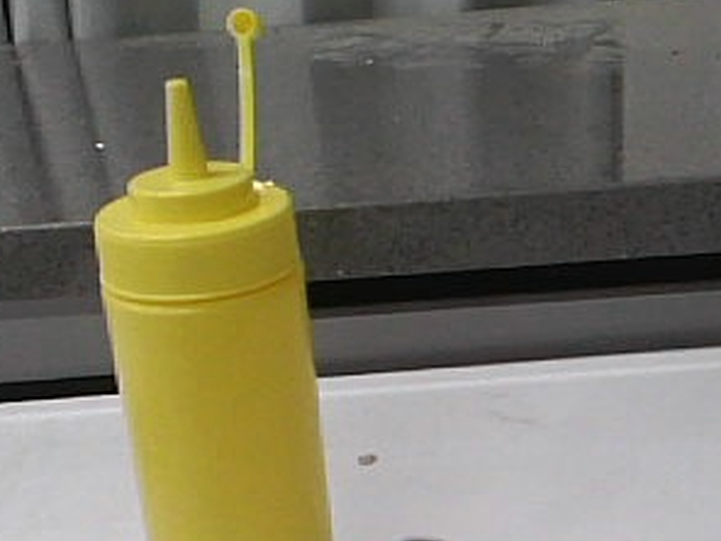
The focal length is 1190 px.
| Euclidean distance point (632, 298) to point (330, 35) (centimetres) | 54.2 |
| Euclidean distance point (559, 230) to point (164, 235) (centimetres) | 27.8 |
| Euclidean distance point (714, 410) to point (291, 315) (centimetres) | 26.0 |
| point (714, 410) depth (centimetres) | 53.4 |
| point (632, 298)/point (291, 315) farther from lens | point (632, 298) |
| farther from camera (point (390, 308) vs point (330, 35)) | point (330, 35) |
